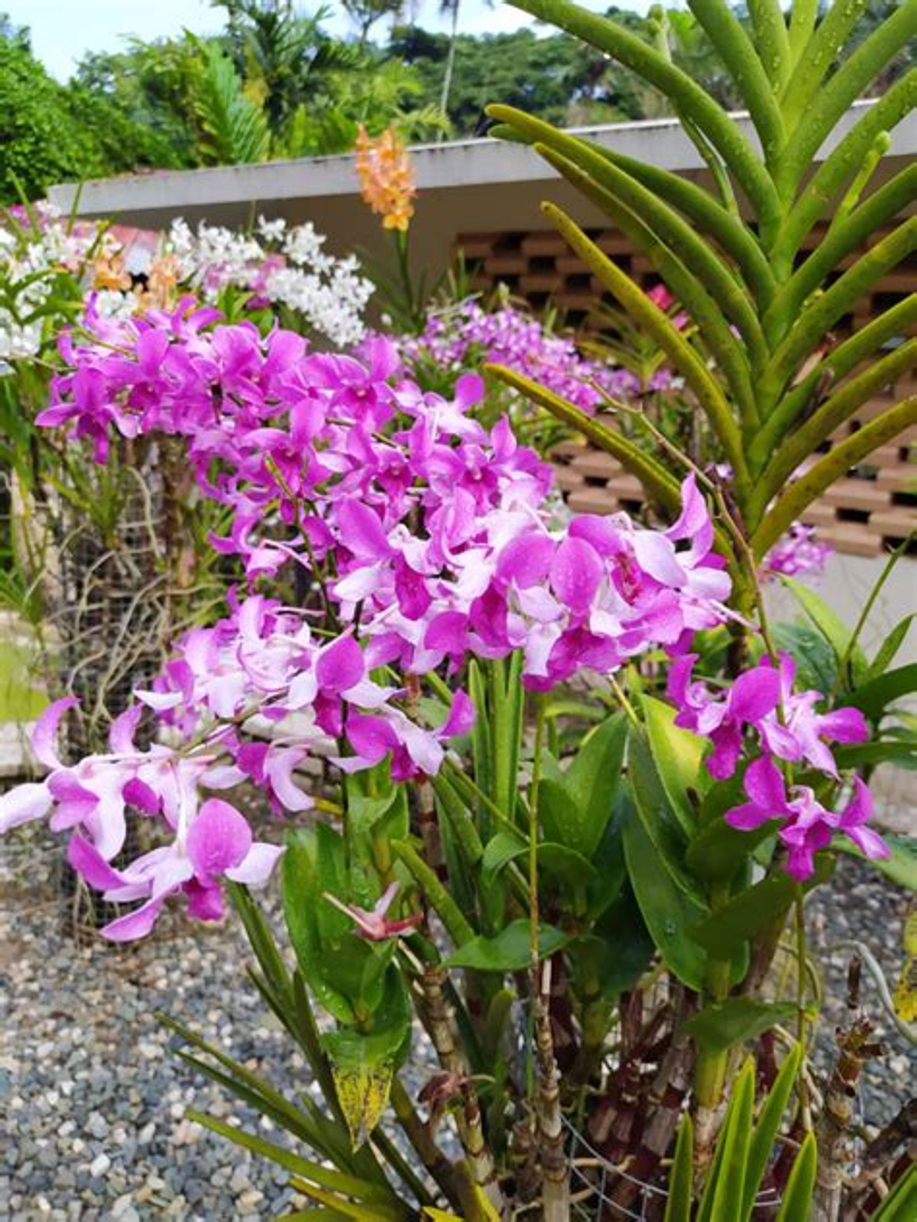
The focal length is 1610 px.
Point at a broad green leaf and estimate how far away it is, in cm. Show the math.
Pixel: (664, 905)
Endpoints: (627, 814), (701, 989)
Span in pixels = √((701 - 627)² + (989 - 814)²) = 190 px
True span ≈ 13.0 cm
Distance from the camera = focal length · true span / span in pixels = 1610 · 13.0 / 190 = 110.2 cm
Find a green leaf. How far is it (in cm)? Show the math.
Pixel: (296, 1163)
Endpoints: (188, 1114), (395, 1203)
Span in pixels = √((395 - 188)² + (1203 - 1114)²) = 225 px
True span ≈ 16.8 cm
Distance from the camera = focal length · true span / span in pixels = 1610 · 16.8 / 225 = 120.2 cm
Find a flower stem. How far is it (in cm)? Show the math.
Pixel: (801, 1004)
Endpoints: (798, 882), (807, 1130)
Span in pixels = √((807 - 798)² + (1130 - 882)²) = 248 px
True span ≈ 15.6 cm
Distance from the camera = focal length · true span / span in pixels = 1610 · 15.6 / 248 = 101.3 cm
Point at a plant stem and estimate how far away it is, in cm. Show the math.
Pixel: (710, 1058)
Endpoints: (703, 1170), (722, 884)
Span in pixels = √((722 - 703)² + (1170 - 884)²) = 287 px
True span ≈ 19.8 cm
Distance from the camera = focal length · true span / span in pixels = 1610 · 19.8 / 287 = 111.1 cm
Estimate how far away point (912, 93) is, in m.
1.090
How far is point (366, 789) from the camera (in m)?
1.191
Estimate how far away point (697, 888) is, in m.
1.096
